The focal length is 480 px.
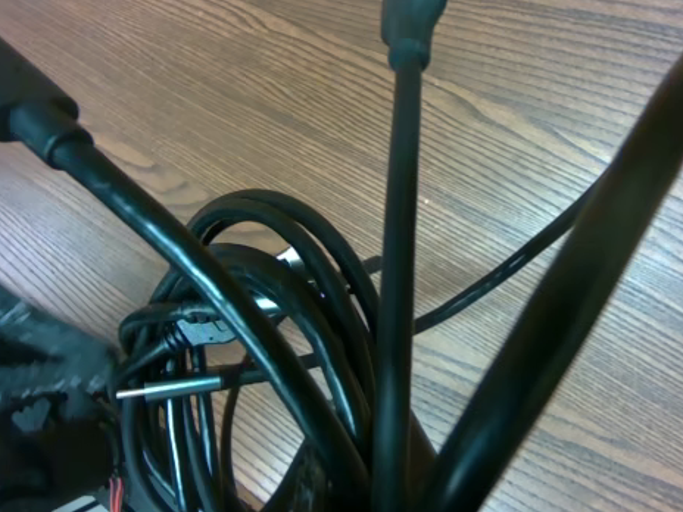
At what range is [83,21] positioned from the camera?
1.624 ft

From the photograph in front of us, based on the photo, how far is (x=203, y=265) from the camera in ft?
0.294

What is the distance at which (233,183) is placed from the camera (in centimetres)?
41.6

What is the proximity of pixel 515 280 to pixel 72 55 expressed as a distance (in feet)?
1.573

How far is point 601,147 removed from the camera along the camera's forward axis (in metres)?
0.303

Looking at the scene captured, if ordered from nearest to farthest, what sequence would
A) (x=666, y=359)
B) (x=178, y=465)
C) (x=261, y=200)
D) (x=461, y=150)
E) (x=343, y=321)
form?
1. (x=343, y=321)
2. (x=261, y=200)
3. (x=178, y=465)
4. (x=666, y=359)
5. (x=461, y=150)

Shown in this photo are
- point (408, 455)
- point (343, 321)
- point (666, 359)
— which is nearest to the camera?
point (408, 455)

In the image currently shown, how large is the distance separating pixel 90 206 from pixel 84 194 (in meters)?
0.014

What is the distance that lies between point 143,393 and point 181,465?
0.080 feet

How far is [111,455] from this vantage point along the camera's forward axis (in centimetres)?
39.9

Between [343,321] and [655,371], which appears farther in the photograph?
[655,371]

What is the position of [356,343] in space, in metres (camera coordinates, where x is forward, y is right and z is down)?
(0.097, 0.003, 0.018)

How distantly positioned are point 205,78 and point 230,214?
0.352 metres

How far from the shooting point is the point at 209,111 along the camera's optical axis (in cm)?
42.9

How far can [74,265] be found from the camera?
48.4cm

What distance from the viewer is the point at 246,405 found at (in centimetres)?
40.2

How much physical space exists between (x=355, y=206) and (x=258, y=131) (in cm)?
11.1

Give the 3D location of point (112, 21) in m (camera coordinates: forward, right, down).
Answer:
(0.479, -0.220, -0.228)

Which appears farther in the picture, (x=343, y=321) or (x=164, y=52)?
(x=164, y=52)

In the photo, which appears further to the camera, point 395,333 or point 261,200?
point 261,200

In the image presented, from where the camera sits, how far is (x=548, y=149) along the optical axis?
31.6 cm

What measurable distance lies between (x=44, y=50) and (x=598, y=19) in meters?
0.523

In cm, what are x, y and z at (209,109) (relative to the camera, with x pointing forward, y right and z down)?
(42.9, -11.4, -12.8)
